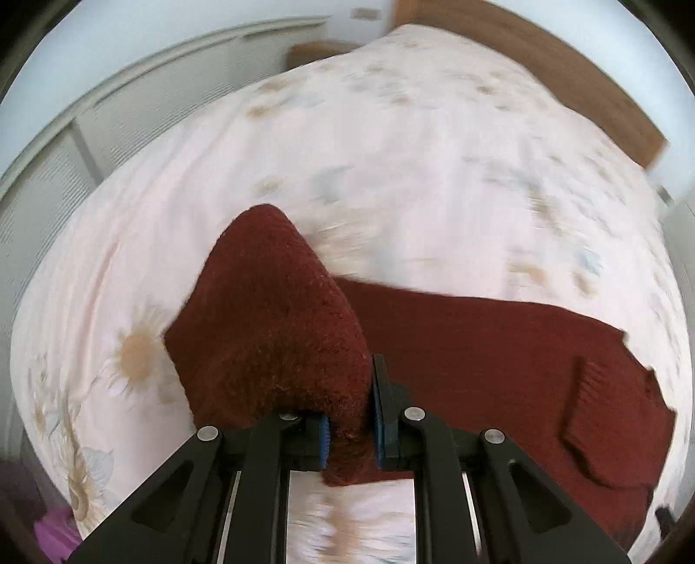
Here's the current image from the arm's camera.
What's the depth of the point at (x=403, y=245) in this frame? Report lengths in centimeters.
Approximately 24.8 cm.
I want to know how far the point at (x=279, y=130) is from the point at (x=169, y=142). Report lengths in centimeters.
I'd say 20.1 cm.
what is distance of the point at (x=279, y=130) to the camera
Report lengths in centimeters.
36.8 cm.
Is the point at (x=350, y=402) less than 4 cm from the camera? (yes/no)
No.
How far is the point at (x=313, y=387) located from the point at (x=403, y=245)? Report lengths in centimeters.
About 18.7 cm.
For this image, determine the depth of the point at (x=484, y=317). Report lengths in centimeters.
It's roughly 21.9 cm from the lens.
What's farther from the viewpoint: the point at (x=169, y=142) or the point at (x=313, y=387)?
The point at (x=169, y=142), I'd say.
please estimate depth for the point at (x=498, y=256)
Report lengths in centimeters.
It's roughly 23.8 cm from the lens.
